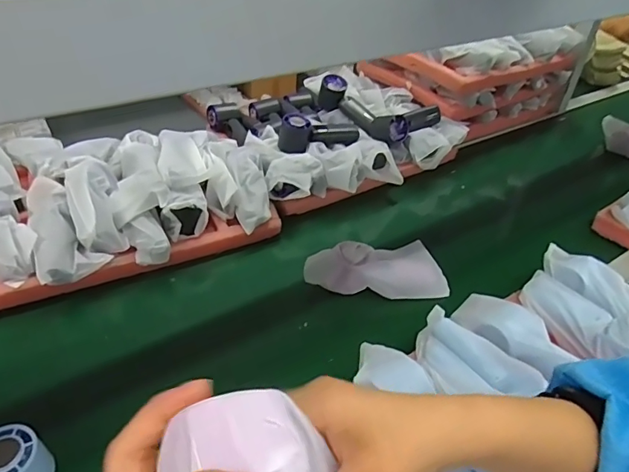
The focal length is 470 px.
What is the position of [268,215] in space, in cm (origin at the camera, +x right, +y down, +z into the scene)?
(-7.3, -3.2, 75.0)

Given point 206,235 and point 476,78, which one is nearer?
point 206,235

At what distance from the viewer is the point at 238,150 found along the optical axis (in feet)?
2.635

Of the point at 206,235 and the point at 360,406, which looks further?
the point at 206,235

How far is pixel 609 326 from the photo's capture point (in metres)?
0.534

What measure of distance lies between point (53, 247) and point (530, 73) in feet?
3.310

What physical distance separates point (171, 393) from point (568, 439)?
0.771ft

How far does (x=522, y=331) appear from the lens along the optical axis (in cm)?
53.4

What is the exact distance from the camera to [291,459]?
188 millimetres

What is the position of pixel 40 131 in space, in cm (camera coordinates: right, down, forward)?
(-132.9, -50.7, 226.5)

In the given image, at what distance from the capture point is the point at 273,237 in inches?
30.38

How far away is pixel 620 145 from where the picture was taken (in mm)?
1030

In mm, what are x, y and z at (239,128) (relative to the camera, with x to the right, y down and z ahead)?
(-150, -216, 939)

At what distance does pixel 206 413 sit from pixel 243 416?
0.016 metres

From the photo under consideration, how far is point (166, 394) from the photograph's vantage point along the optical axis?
21.9 centimetres

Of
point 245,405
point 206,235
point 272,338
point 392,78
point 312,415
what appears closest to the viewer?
point 245,405

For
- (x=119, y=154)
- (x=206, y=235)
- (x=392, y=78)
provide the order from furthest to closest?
(x=392, y=78) > (x=119, y=154) > (x=206, y=235)

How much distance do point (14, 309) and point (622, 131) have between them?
118.8cm

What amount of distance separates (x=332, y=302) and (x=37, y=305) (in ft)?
1.335

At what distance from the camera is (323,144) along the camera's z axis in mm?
855

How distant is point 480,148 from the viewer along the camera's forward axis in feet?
3.651

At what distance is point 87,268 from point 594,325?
0.640m

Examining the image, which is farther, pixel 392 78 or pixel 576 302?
pixel 392 78
